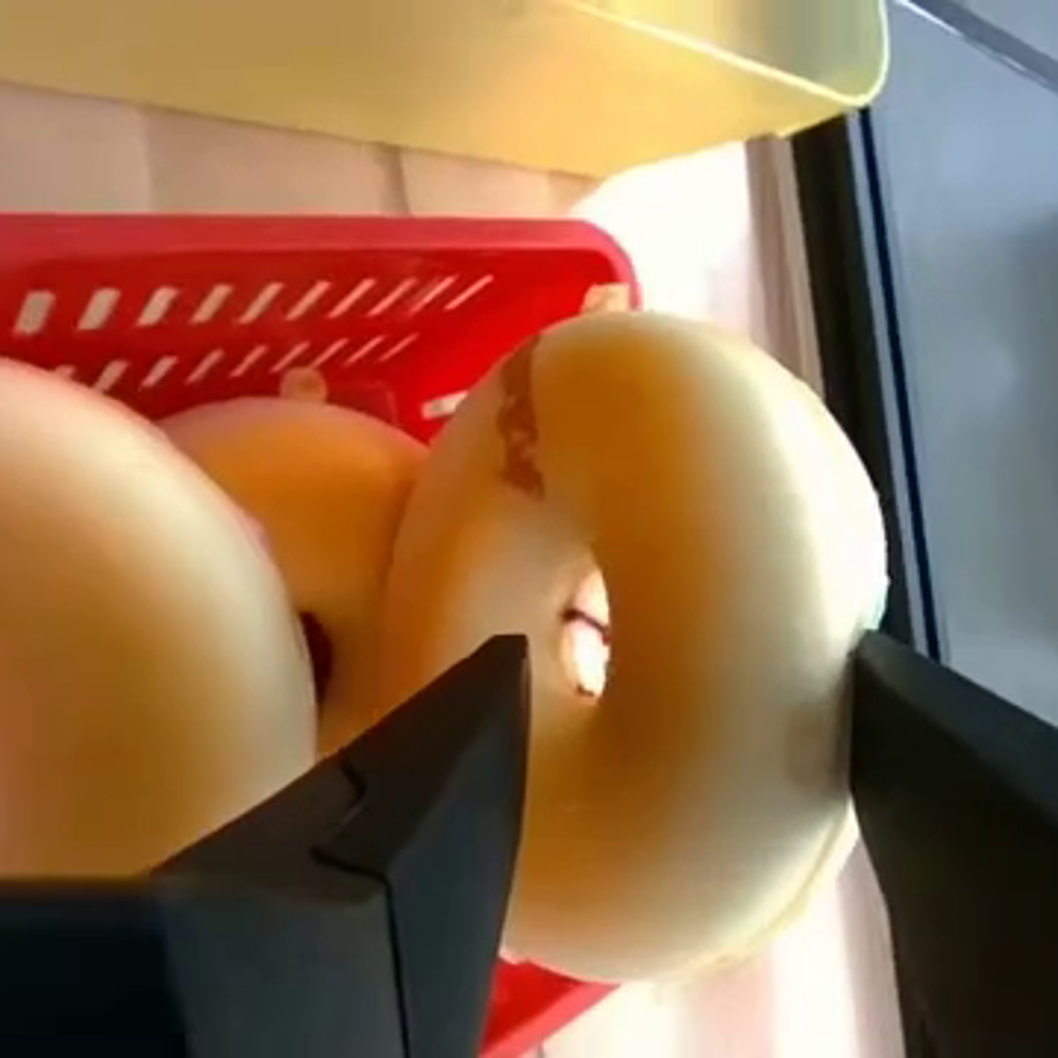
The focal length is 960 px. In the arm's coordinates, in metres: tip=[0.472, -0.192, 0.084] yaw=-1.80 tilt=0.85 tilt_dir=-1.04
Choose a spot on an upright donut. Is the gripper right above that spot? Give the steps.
Upright donut: at (665, 636)
Where the gripper would land: (711, 682)
Gap right in the picture ≈ -0.011 m
Gap up in the picture ≈ 0.005 m
Picture right, in the arm's axes = (cos(yaw), sin(yaw)) = (cos(-1.80), sin(-1.80)) = (-0.227, -0.974)
Picture up, in the arm's axes = (-sin(yaw), cos(yaw)) = (0.974, -0.227)
Move = gap right · picture right + gap up · picture up = -0.011 · (-0.227, -0.974) + 0.005 · (0.974, -0.227) = (0.007, 0.010) m
New position = tip + move = (0.472, -0.192) + (0.007, 0.010) = (0.479, -0.182) m
Length of the move = √(0.007² + 0.010²) = 0.012 m
Lined up (within 0.02 m)? 0.012 < 0.02, so yes
